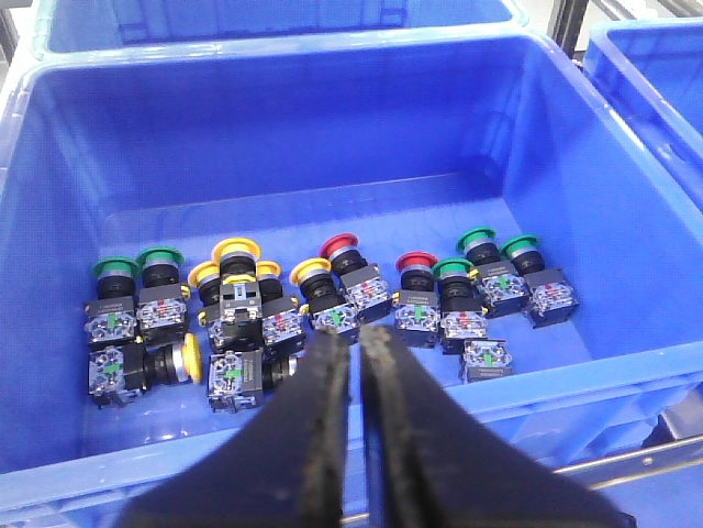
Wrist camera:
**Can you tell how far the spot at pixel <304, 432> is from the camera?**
About 7.6 centimeters

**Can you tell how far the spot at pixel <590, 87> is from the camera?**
About 42.0 centimeters

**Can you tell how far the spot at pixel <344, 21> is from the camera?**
About 76.3 centimeters

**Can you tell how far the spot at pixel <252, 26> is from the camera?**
About 74.4 centimeters

